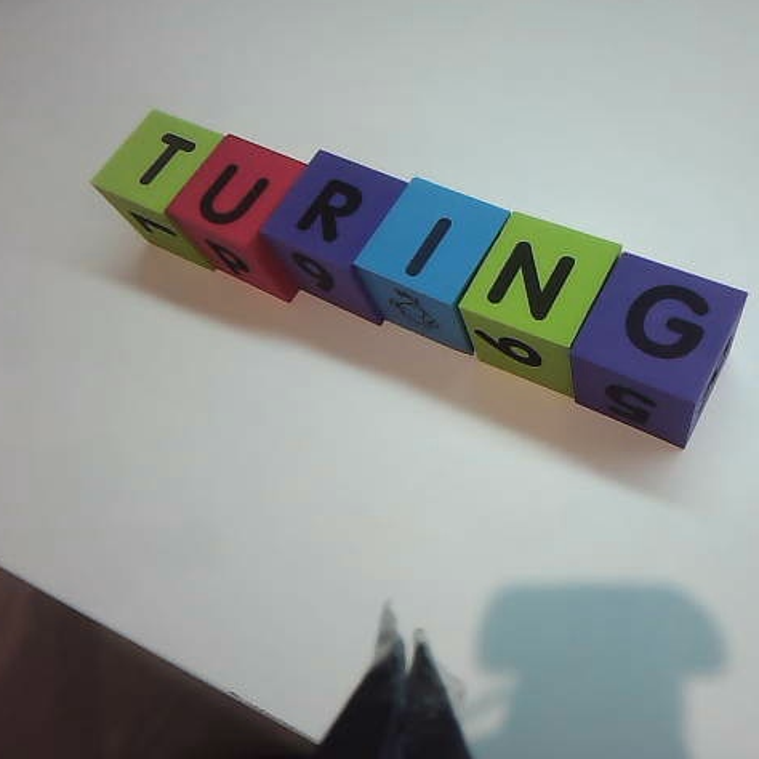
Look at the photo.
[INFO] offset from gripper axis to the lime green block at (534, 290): Right: 0.03 meters, then down: 0.04 meters.
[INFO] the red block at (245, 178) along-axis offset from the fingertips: 0.28 meters.
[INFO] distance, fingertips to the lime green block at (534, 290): 0.21 meters.
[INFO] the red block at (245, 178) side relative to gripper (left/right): Left.
